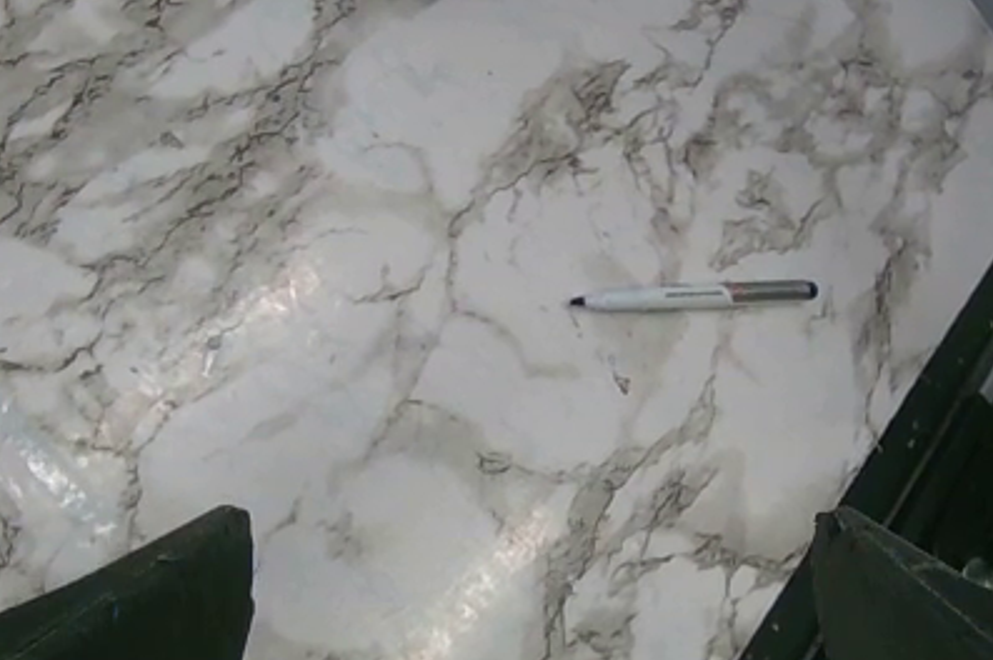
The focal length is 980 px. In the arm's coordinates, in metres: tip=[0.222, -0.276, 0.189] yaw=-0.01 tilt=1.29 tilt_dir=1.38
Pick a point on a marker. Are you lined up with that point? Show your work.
Marker: pixel (659, 298)
Spot straight below the gripper: (249, 653)
Gap right in the image: about 0.145 m
Gap up in the image: about 0.148 m
Image right, in the arm's axes = (cos(yaw), sin(yaw)) = (cos(-0.01), sin(-0.01)) = (1.000, -0.010)
Image up, in the arm's axes = (-sin(yaw), cos(yaw)) = (0.010, 1.000)
Move = gap right * image right + gap up * image up = 0.145 * (1.000, -0.010) + 0.148 * (0.010, 1.000) = (0.146, 0.147) m
Goal = tip + move = (0.222, -0.276) + (0.146, 0.147) = (0.368, -0.129) m
Length of the move = sqrt(0.146^2 + 0.147^2) = 0.207 m
Lined up (within 0.02 m)? 0.207 >= 0.02, so no
